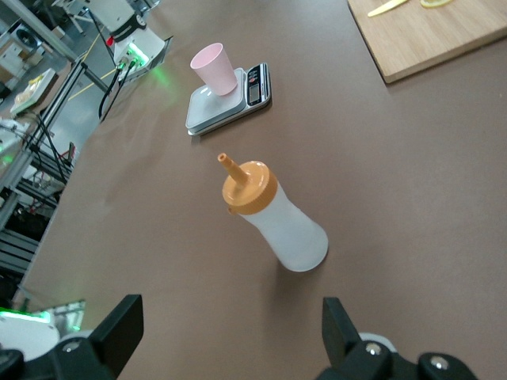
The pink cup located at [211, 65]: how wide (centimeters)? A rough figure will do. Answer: About 7 cm.
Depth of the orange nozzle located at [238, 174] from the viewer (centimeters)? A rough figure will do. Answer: About 27 cm.
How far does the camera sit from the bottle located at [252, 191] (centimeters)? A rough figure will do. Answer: About 26 cm.
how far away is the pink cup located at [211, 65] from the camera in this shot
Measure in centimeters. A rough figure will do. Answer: About 59 cm.
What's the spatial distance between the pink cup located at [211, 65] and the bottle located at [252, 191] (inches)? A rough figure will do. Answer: About 16 in.
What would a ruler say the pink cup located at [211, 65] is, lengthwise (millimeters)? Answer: About 100 mm.
